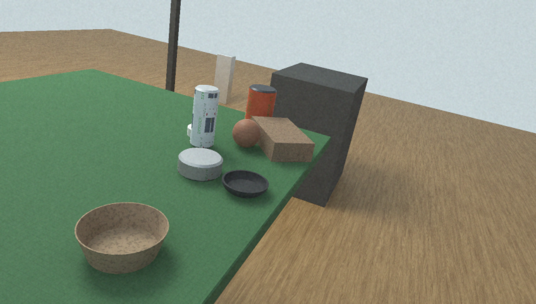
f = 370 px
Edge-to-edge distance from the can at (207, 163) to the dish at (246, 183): 0.015 m
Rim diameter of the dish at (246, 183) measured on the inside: 0.080 m
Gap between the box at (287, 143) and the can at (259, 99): 0.016 m
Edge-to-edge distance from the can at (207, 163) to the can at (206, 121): 0.067 m
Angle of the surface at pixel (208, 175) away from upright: 0°
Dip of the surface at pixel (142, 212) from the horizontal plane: 73°
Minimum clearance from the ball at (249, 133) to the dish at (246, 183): 0.133 m
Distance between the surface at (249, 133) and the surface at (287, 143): 0.090 m
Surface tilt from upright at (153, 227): 17°
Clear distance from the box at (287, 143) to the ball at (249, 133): 0.005 m
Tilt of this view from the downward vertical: 67°
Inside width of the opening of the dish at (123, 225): 0.110 m
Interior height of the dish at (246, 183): 0.015 m
